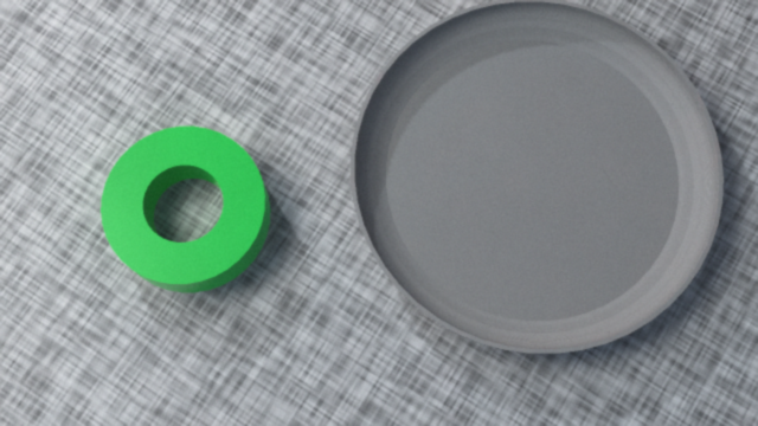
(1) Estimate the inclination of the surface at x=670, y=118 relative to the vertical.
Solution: about 65°
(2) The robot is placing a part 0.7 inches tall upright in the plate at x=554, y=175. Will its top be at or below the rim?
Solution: nope
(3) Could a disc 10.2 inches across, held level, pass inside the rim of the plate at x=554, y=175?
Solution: nope
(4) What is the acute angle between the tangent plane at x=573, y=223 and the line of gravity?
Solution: about 90°
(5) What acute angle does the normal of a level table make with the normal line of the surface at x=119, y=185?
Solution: about 0°
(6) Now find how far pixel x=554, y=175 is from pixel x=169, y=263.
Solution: about 6.3 inches
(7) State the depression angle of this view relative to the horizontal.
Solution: about 75°
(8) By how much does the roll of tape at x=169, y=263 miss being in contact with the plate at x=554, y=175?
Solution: about 1.4 inches
